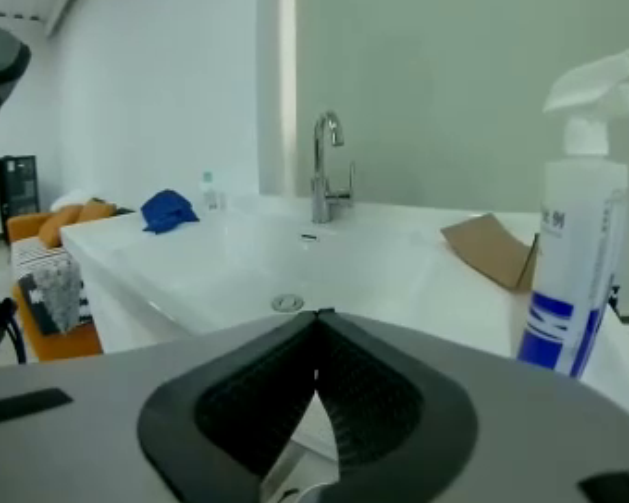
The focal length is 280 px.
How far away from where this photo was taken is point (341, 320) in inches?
4.29

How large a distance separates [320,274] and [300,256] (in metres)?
0.07

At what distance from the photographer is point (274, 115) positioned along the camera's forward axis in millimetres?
826

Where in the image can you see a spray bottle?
[578, 245]

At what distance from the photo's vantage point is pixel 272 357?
0.09 m

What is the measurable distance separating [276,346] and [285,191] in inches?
35.44

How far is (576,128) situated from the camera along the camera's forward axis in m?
0.13

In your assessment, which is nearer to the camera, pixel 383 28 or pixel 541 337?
pixel 541 337

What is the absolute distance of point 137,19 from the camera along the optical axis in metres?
1.00

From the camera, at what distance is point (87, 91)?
1.56m

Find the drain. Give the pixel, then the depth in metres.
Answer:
(285, 300), 0.569 metres

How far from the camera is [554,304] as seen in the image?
0.17 metres

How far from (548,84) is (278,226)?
79.3 cm

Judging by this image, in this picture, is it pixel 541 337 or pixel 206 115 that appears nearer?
pixel 541 337

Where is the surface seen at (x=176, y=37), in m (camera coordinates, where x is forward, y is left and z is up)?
(0.863, 0.604, 0.862)

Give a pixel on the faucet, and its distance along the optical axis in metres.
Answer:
[320, 189], 0.638 metres

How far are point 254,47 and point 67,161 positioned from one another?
9.074ft

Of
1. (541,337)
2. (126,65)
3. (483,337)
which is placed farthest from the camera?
(126,65)

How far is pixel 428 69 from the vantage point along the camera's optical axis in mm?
617

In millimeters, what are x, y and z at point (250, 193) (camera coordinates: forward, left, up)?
(867, 207, 182)
